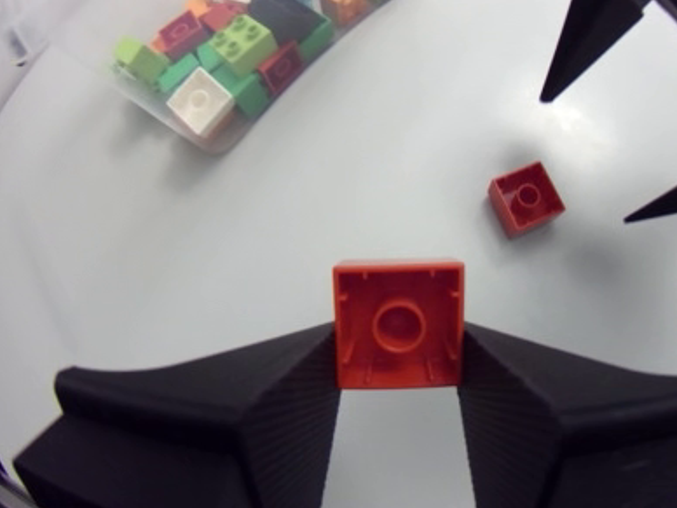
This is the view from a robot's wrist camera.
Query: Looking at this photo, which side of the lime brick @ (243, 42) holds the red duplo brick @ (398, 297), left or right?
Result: Right.
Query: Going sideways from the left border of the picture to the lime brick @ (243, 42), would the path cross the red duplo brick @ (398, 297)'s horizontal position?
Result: No.
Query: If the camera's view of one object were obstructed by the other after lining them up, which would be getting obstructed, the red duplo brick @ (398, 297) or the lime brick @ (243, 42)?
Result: The lime brick.
